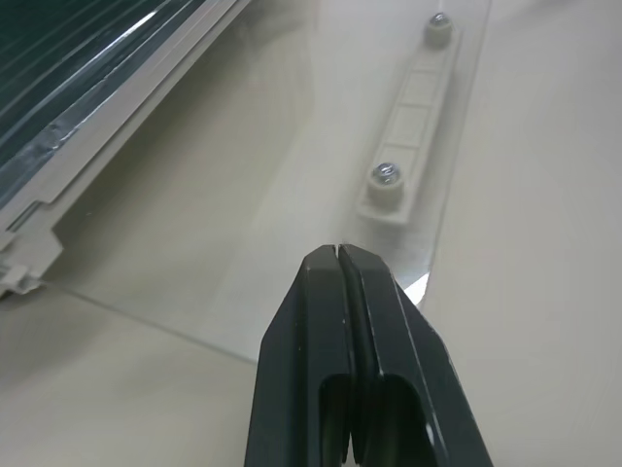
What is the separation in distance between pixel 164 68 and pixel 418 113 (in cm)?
11.5

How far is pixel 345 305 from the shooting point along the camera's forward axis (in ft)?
0.23

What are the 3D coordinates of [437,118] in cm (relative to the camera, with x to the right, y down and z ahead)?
(5.7, -5.2, 17.1)

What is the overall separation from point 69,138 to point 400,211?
0.416 ft

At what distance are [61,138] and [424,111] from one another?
0.15 meters

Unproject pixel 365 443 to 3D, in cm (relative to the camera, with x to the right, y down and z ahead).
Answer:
(0.9, 3.4, 6.2)

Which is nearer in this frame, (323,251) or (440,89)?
(323,251)

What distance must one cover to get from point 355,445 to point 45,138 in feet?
0.53

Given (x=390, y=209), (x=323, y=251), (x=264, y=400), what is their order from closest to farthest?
1. (x=264, y=400)
2. (x=323, y=251)
3. (x=390, y=209)

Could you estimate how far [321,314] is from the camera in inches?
2.60

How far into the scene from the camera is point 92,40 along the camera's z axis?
19.3 cm

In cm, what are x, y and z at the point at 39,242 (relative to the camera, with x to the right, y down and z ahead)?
(-9.4, 0.3, 13.1)

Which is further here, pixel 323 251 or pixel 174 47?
pixel 174 47

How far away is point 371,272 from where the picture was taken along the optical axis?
7.4cm

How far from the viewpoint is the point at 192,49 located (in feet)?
0.60

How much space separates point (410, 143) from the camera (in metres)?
0.16

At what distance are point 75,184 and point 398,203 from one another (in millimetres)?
120

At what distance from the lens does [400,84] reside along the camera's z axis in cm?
20.4

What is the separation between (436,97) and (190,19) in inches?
4.90

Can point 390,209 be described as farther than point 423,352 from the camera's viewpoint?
Yes

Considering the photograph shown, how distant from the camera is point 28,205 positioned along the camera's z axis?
0.13 m

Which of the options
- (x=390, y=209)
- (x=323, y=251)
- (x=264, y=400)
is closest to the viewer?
(x=264, y=400)

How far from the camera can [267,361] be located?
2.47 inches
